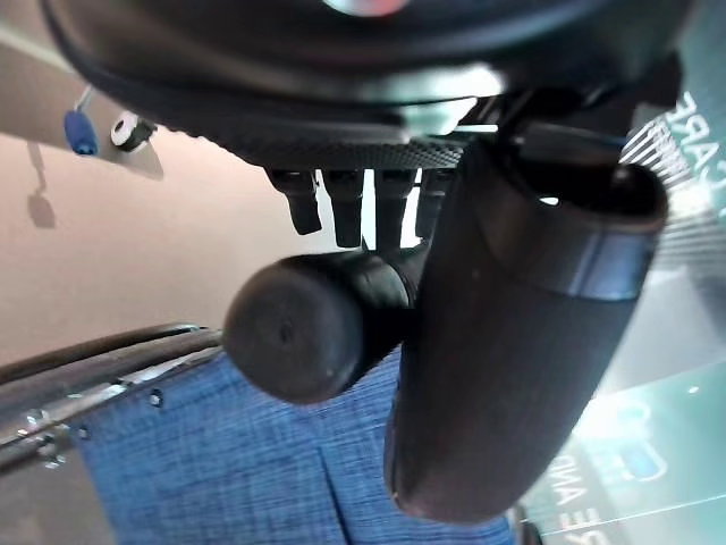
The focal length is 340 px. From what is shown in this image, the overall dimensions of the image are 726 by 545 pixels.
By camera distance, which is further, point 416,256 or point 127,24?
point 416,256

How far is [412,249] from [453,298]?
4.4 cm

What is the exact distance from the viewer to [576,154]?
0.161 ft

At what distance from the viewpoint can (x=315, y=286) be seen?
53 millimetres

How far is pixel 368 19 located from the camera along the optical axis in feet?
0.131

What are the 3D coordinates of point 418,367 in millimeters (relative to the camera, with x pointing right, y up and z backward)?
(7, -14, -56)

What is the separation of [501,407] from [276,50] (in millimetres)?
55

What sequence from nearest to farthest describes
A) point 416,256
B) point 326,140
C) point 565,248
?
point 565,248
point 326,140
point 416,256

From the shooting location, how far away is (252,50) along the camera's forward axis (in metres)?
0.042

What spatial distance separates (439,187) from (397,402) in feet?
0.260

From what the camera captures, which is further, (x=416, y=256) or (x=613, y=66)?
(x=416, y=256)

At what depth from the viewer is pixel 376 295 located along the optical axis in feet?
0.197

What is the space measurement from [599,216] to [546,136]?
0.049 feet

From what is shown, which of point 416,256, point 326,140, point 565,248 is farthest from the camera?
point 416,256

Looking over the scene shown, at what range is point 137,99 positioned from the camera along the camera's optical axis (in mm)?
50

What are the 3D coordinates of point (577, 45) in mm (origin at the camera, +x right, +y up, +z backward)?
(24, 29, -41)

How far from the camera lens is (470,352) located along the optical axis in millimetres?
48

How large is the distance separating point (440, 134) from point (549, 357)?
0.043 m

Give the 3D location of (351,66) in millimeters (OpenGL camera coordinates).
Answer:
(-4, 28, -44)

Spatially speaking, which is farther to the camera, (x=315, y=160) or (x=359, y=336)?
(x=315, y=160)

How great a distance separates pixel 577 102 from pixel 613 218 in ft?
0.063

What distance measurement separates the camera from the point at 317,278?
5.4 centimetres

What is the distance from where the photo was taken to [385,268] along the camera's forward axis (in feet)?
0.231
